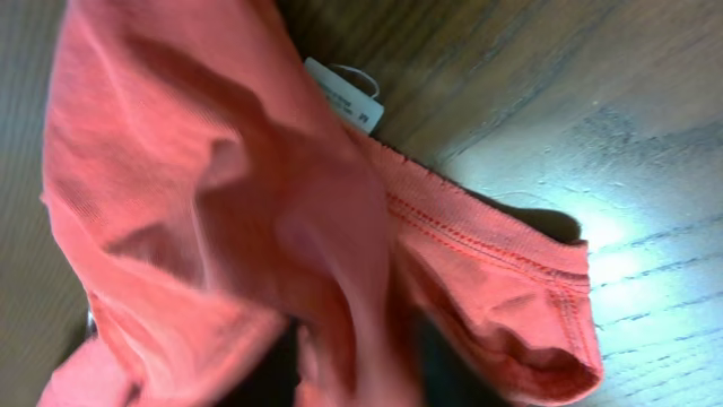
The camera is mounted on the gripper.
How far away from the viewer does the spot at pixel column 398, row 176 sit?
(a) 23.0 cm
(b) 41.4 cm
(c) 12.8 cm
Answer: c
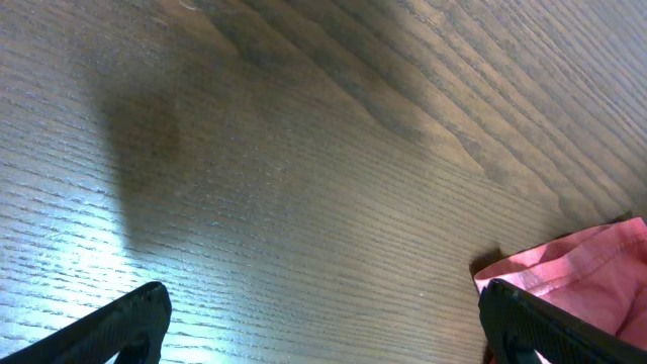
How far away from the viewer does the spot at pixel column 19, row 138 sit?
(a) 7.1 cm
(b) 20.1 cm
(c) 12.0 cm
Answer: c
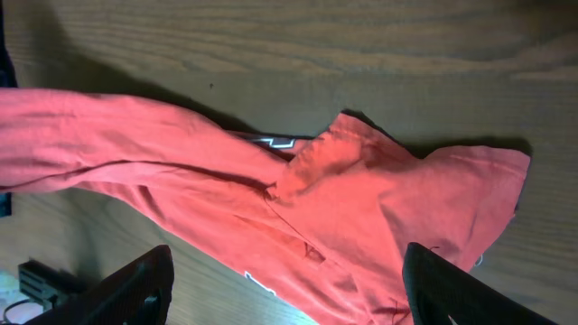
How far away from the viewer does the spot at pixel column 306, row 86 sit?
(a) 18.2 cm
(b) 30.9 cm
Answer: b
